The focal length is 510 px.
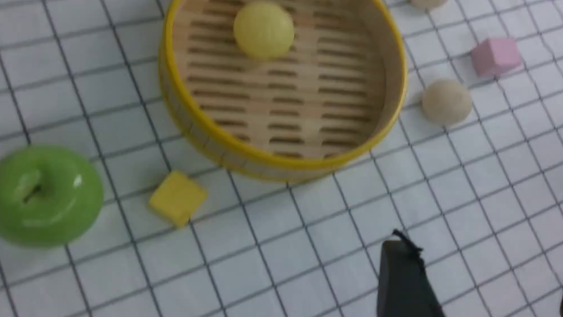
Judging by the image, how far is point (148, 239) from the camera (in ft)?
1.454

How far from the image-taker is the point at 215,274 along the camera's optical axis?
0.452m

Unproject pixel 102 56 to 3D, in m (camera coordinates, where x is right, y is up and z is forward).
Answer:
(-0.165, 0.094, 0.477)

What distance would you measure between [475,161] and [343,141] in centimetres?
18.0

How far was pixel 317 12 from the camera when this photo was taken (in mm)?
519

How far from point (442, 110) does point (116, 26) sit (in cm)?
34.5

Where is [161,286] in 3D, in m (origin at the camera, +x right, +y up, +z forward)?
(-0.101, -0.108, 0.436)

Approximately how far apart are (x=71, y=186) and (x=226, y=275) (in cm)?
15.6

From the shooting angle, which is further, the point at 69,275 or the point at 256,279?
the point at 256,279

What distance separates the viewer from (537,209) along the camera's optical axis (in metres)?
0.579

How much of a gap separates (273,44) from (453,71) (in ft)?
0.824

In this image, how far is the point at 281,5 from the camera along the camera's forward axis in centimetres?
50.5

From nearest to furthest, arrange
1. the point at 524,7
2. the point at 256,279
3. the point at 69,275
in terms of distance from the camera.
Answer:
the point at 69,275 → the point at 256,279 → the point at 524,7

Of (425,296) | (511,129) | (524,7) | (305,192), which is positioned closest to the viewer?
(425,296)

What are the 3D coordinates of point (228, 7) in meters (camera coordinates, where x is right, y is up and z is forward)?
(-0.050, 0.144, 0.486)

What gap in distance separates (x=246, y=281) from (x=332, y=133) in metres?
0.160

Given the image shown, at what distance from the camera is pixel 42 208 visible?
359 millimetres

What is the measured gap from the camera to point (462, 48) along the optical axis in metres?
0.619

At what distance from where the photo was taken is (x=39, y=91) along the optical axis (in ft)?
1.481

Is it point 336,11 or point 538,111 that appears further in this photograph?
point 538,111

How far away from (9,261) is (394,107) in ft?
1.148

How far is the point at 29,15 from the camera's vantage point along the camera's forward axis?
46.8 centimetres

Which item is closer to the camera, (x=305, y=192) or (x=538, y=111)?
(x=305, y=192)
